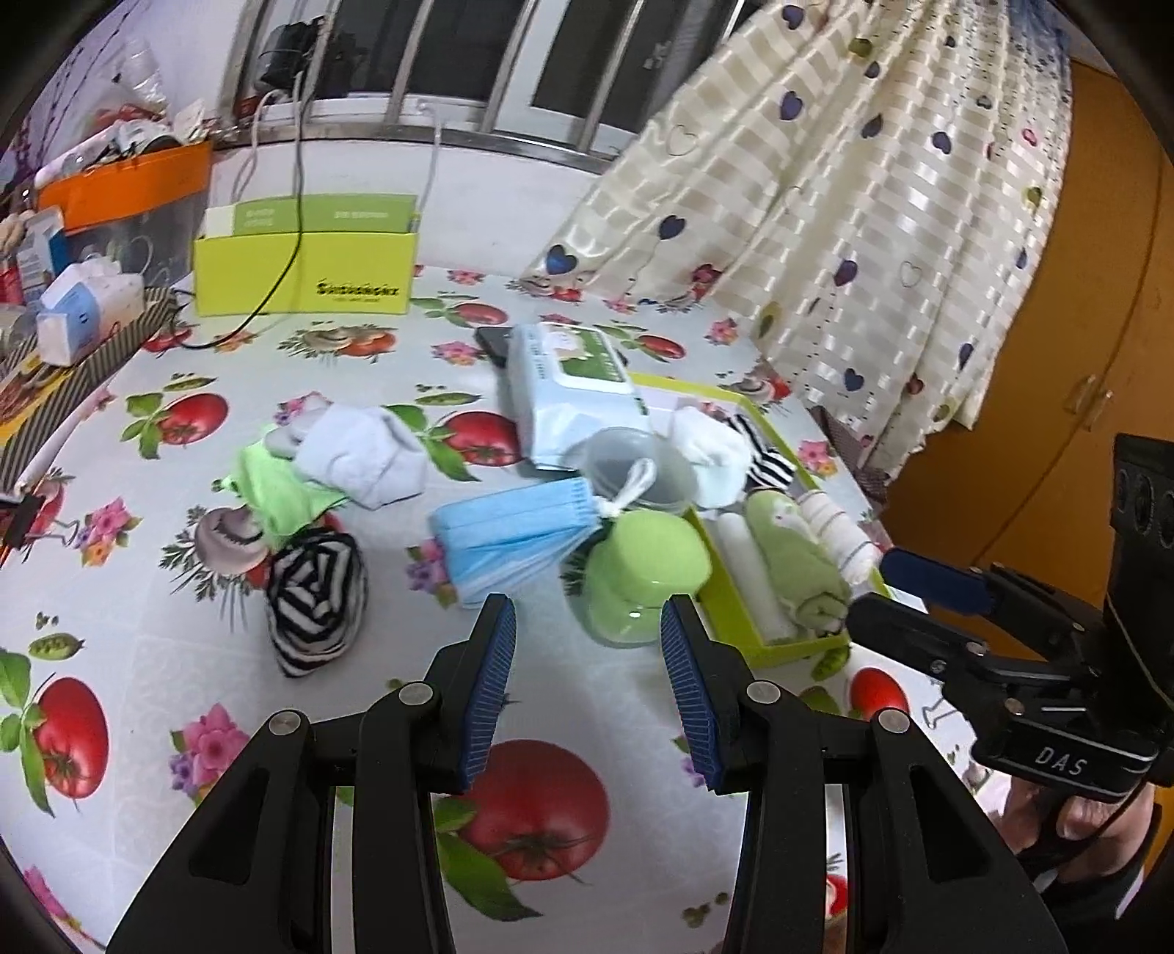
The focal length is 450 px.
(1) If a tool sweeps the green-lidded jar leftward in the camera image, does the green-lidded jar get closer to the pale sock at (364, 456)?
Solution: yes
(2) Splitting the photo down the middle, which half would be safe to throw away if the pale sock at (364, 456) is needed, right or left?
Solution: right
